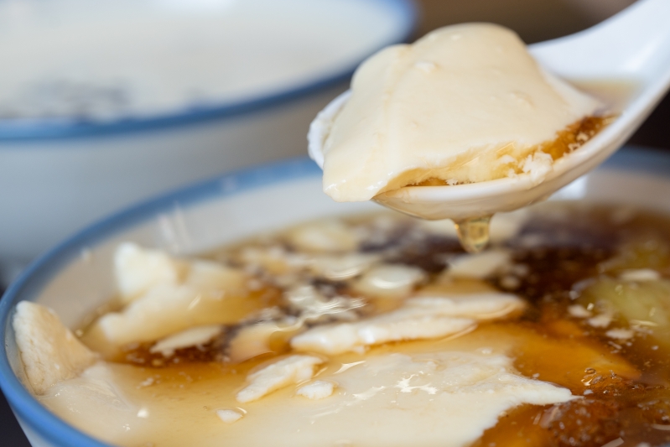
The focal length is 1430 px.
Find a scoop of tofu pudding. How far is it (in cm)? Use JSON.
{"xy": [454, 118], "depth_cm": 24.0}
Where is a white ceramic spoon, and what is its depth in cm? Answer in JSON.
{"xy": [634, 49], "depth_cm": 27.7}
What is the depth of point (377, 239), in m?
0.28
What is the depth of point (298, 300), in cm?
26.1
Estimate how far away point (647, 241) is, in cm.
27.3
